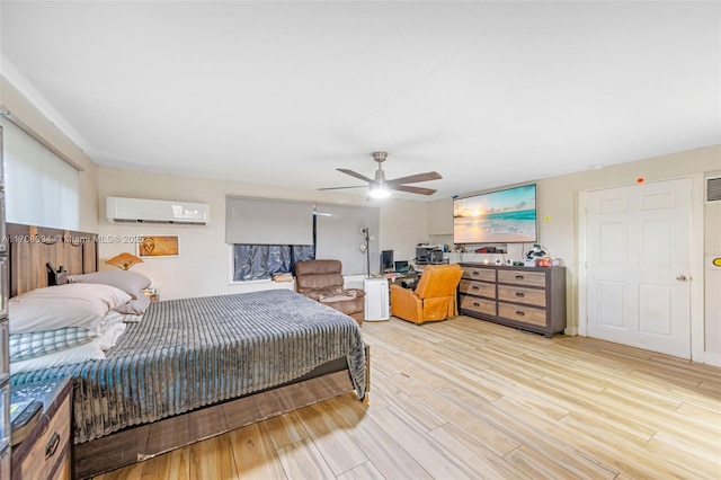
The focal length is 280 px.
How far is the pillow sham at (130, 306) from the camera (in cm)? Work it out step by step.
Endpoints: (115, 311), (149, 297)
Actual size ≈ 31.4 cm
Apparent size = √((149 − 115)² + (311 − 297)²) = 37 px
Depth = focal length × actual size ÷ apparent size = 280 × 31.4 ÷ 37 = 237.6 cm
